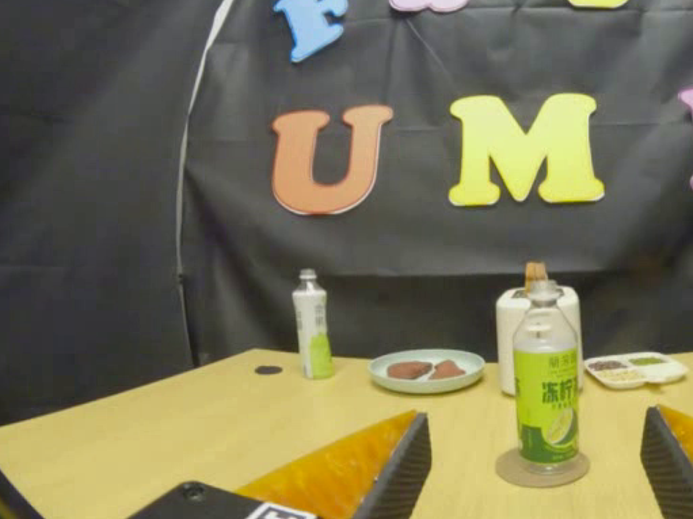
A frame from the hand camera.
The small tray near column 636, row 369 closer than the bottle near column 545, row 390? Nope.
Give me the range from the camera to the round coaster near column 537, row 477. (in mm) A rough figure will do. Number only. 329
Need depth of the spot at column 549, row 320 from the camera. (in mm) A rough figure will do. Number only. 347
What's the camera depth reading for the plate near column 426, row 370? (in mm) A rough figure will do. Number only. 742
Give me the range from the camera to the spot at column 476, row 111. (in mm) A rough figure will do. Number only. 907
Check whether the distance from the camera to the spot at column 197, row 270 exceeds 500 millimetres. Yep.
What's the z-distance of the spot at column 522, row 156 from the camera? (in mm) A rough figure will do. Number only. 859
